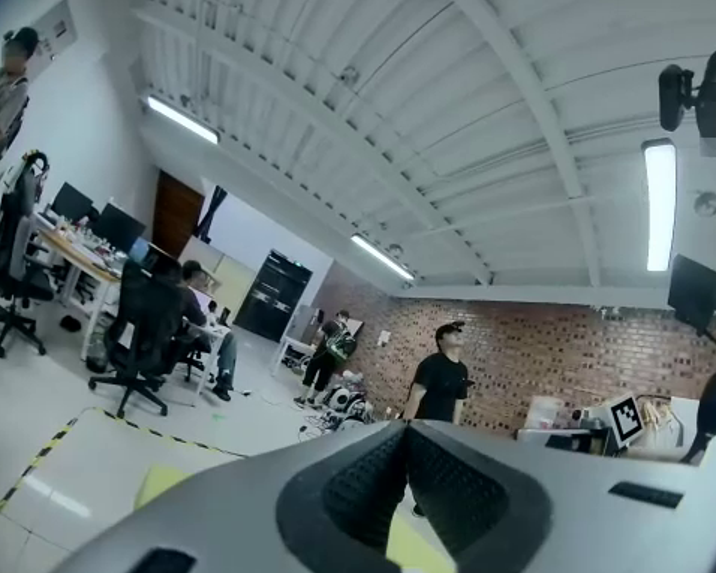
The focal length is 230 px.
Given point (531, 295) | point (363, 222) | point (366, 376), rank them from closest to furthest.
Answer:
point (531, 295) → point (363, 222) → point (366, 376)

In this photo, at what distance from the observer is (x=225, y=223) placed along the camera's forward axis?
6085 millimetres

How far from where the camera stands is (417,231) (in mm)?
3093

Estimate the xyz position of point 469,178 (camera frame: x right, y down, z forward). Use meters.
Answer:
(1.006, -1.046, 1.879)

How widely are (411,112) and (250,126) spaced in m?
2.141

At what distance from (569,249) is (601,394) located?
1567 millimetres

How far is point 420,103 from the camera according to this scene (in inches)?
58.80

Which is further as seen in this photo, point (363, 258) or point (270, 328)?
point (270, 328)

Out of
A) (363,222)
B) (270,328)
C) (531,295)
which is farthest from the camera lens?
(270,328)

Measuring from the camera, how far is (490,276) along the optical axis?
303.8cm

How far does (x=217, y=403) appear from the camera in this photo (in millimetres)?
2067

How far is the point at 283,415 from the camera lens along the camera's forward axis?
2.535 metres

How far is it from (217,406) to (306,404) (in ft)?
4.877

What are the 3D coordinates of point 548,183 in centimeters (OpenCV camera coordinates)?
(154.9, -93.0, 142.4)

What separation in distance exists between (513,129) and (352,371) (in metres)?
4.741

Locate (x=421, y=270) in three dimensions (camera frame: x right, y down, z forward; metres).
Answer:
(1.177, -0.322, 4.121)

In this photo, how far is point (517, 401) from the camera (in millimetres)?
1875

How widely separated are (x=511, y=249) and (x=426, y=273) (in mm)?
1876

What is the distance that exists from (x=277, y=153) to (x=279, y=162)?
0.603 ft

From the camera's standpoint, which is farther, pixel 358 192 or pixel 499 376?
pixel 358 192

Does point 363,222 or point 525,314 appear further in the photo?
point 363,222

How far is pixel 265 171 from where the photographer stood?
3.207m

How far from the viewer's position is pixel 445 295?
3632 millimetres
